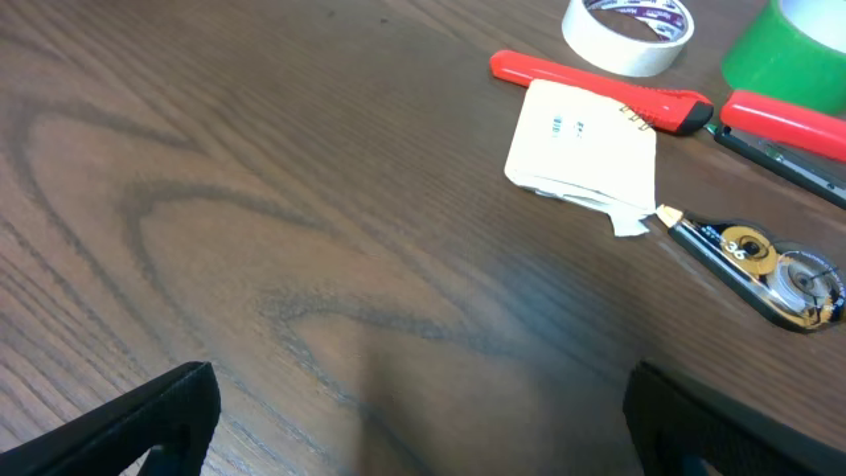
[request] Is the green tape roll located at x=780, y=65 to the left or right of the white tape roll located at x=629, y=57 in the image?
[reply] Right.
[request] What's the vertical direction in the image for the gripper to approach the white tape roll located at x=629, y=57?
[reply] Up.
